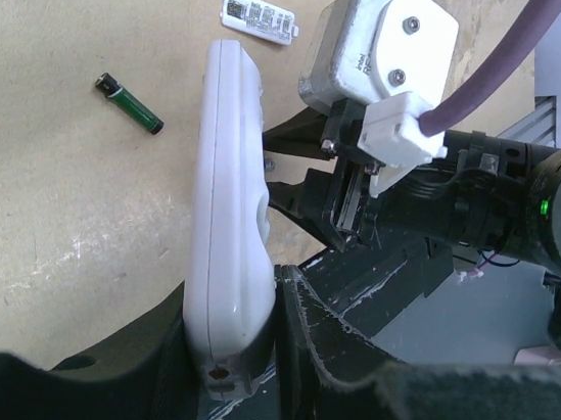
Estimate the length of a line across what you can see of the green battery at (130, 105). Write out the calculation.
Physical span: about 4.3 cm
Edges: (98, 77), (159, 131)
Apparent span = sqrt((159 - 98)^2 + (131 - 77)^2) = 81 px
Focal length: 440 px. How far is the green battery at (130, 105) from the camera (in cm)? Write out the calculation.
Distance = focal length * physical span / apparent span = 440 * 4.3 / 81 = 23.4 cm
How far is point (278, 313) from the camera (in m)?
0.112
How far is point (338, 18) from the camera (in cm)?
15.1
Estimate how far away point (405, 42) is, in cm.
14.4
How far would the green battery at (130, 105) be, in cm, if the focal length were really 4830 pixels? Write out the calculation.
Distance = focal length * physical span / apparent span = 4830 * 4.3 / 81 = 256.4 cm
